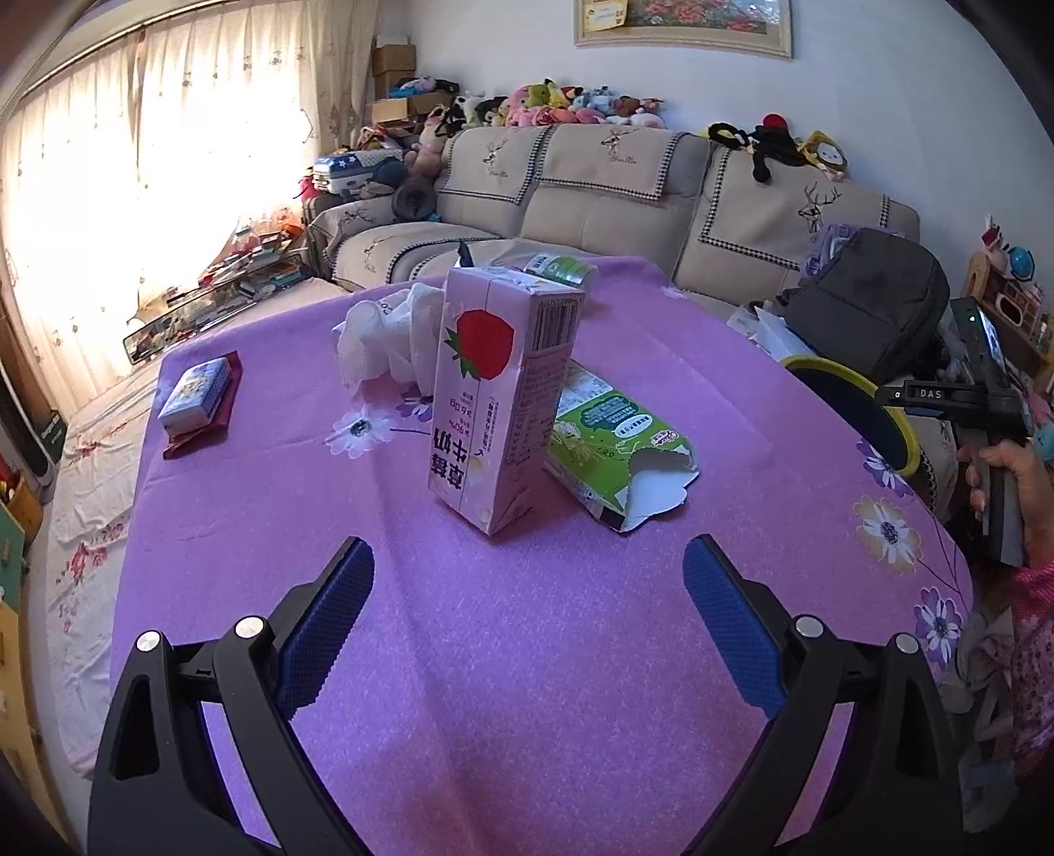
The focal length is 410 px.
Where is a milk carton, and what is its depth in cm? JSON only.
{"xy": [510, 325], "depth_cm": 15.3}
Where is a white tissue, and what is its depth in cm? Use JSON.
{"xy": [393, 334], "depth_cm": 26.4}
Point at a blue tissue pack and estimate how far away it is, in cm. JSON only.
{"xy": [192, 405], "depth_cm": 25.1}
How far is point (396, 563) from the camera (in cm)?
19.7
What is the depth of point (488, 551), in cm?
20.5
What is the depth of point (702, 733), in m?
0.129
